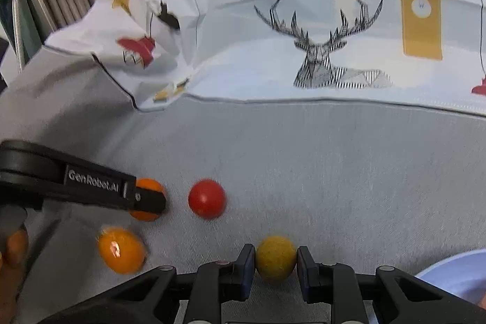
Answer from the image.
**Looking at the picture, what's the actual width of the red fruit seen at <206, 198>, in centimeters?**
approximately 3.3cm

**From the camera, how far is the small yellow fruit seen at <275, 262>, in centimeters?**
approximately 13.2cm

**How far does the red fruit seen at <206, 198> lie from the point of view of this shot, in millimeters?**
approximately 199mm

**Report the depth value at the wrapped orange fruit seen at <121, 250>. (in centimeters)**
approximately 16.8cm

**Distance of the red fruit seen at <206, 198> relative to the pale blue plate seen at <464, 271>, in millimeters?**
approximately 191mm

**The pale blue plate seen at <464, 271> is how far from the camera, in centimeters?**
approximately 12.5cm

